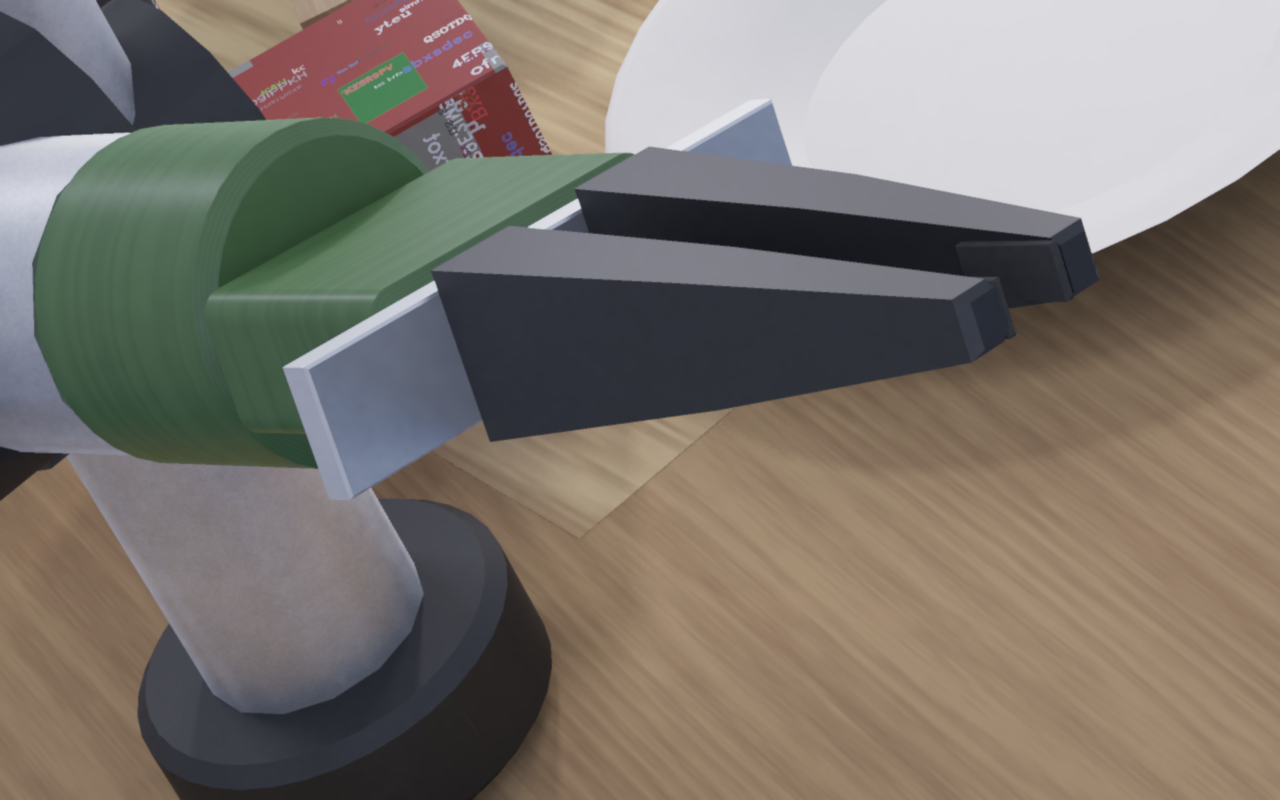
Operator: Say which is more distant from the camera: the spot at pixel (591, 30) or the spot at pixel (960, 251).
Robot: The spot at pixel (591, 30).
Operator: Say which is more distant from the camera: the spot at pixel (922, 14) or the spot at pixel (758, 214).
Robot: The spot at pixel (922, 14).
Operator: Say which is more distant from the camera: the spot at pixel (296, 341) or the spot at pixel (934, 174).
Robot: The spot at pixel (934, 174).
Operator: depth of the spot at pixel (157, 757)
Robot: 1155 millimeters.
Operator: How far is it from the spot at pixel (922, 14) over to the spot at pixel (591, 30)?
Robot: 111 millimeters.
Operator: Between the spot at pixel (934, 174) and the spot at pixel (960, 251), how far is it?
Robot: 543 millimeters.
